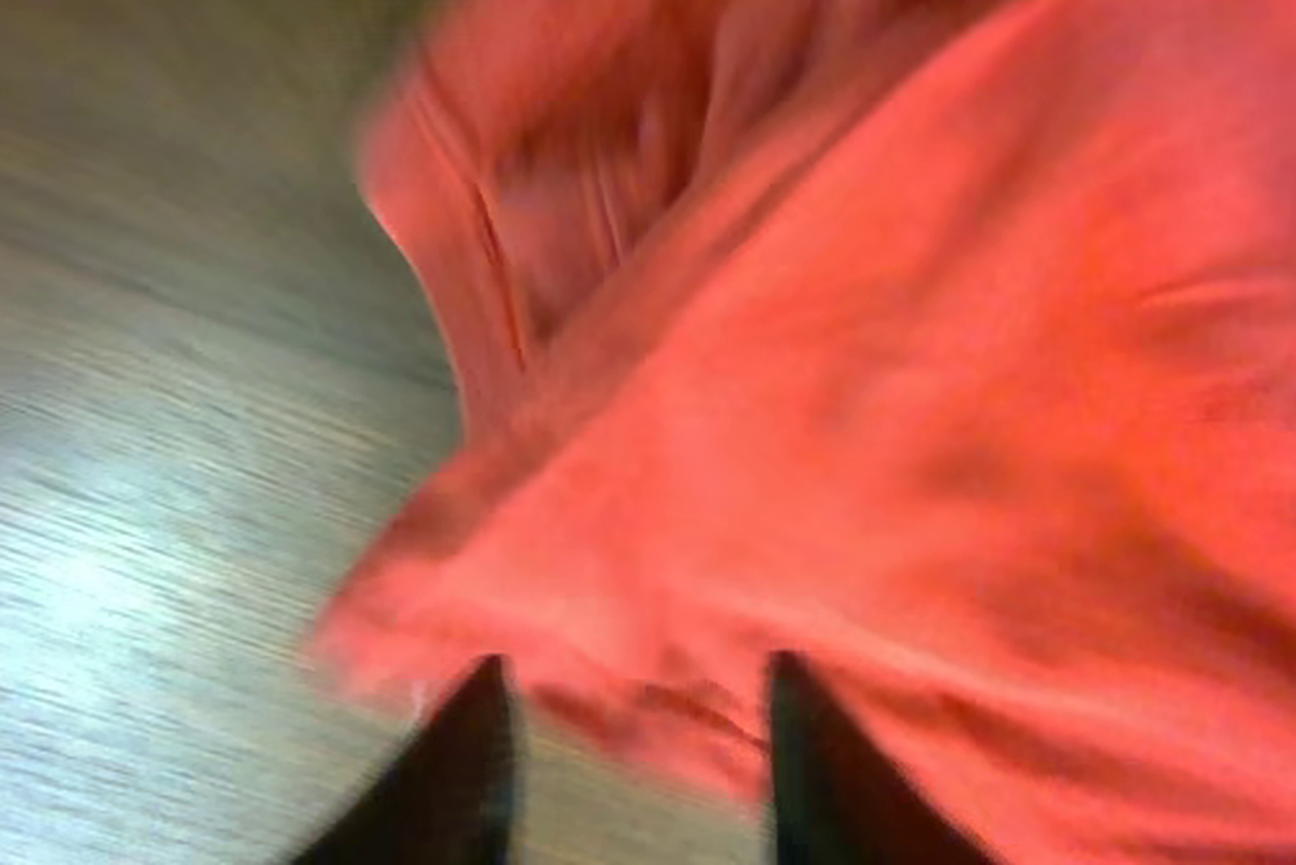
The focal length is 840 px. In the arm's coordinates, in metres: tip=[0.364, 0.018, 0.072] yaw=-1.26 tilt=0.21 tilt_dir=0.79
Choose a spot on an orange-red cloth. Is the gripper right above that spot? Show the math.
Orange-red cloth: at (935, 241)
Spot straight below the gripper: (681, 469)
Offset right in the image ≈ 0.045 m
Offset up in the image ≈ 0.045 m
Image right, in the arm's axes = (cos(yaw), sin(yaw)) = (cos(-1.26), sin(-1.26)) = (0.306, -0.952)
Image up, in the arm's axes = (-sin(yaw), cos(yaw)) = (0.952, 0.306)
Move = offset right × image right + offset up × image up = 0.045 × (0.306, -0.952) + 0.045 × (0.952, 0.306) = (0.057, -0.029) m
New position = tip + move = (0.364, 0.018) + (0.057, -0.029) = (0.421, -0.011) m
Distance to move = √(0.057² + (-0.029)²) = 0.064 m
Lined up (within 0.02 m)? 0.064 ≥ 0.02, so no
